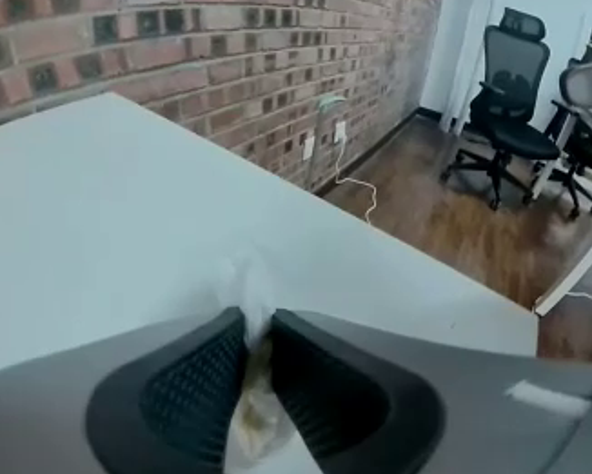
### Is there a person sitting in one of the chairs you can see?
No, nobody is sitting in the chairs in view.

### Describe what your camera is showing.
A gripper with dark textured fingers is holding something pale and partly see-through over a white table, with a brick wall, a wooden floor and office chairs beyond.

### need distance the tabletop near (2,237) to the point at (80,324)
About 0.115 m

### Work out how far the point at (434,204) is from the point at (100,79).
About 1.667 m

### Camera-to-point at (496,177) range?
About 1.625 m

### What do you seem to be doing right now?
I seem to be holding or moving a crumpled, pale, partly see-through item above a table.

